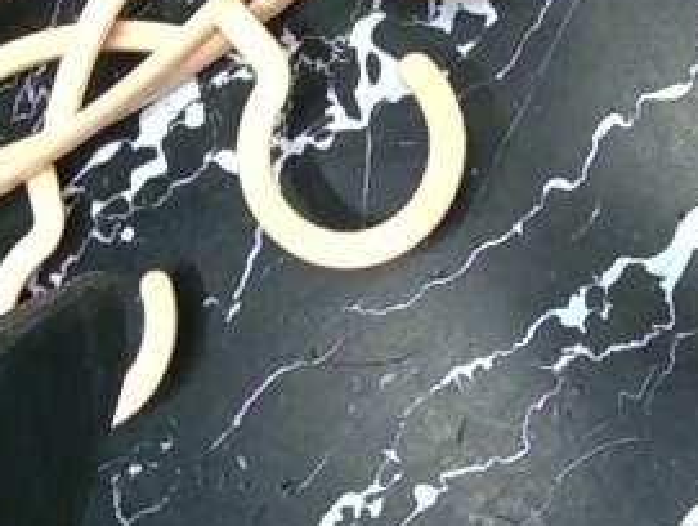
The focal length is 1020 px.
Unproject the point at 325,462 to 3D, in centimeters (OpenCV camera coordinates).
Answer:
(-0.6, 5.9, 31.1)

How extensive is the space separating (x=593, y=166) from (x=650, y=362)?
57 mm

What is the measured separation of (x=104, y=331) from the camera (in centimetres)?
14.6

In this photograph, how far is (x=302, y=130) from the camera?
0.310 meters

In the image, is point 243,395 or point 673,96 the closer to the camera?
point 673,96

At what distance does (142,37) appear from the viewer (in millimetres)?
311

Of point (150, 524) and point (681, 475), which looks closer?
point (681, 475)

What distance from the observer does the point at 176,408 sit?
0.326m

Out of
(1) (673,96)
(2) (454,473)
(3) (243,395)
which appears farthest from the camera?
(3) (243,395)

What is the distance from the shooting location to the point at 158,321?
0.312 metres

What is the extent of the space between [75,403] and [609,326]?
0.181m

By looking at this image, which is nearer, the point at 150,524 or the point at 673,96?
the point at 673,96

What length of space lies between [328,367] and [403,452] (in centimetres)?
3.3

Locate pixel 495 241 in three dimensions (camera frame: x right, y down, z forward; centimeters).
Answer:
(4.3, -0.6, 29.2)

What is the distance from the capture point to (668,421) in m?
0.278

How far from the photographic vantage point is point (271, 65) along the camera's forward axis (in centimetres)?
28.7

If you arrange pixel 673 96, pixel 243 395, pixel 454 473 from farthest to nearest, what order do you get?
pixel 243 395
pixel 454 473
pixel 673 96

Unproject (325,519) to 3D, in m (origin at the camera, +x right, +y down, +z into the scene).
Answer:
(-0.006, 0.076, 0.311)

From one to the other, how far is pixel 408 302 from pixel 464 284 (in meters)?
0.018

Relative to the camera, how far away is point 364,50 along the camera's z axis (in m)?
0.303

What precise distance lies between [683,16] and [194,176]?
156 millimetres

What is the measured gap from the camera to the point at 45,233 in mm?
327

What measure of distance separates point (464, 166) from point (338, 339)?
0.210 ft
